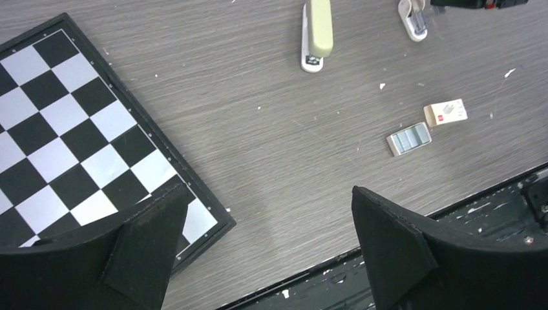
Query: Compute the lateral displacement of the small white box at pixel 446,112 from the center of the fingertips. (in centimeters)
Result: 24.5 cm to the right, roughly.
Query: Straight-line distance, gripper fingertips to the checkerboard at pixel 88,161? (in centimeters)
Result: About 24.4 cm from the checkerboard at pixel 88,161.
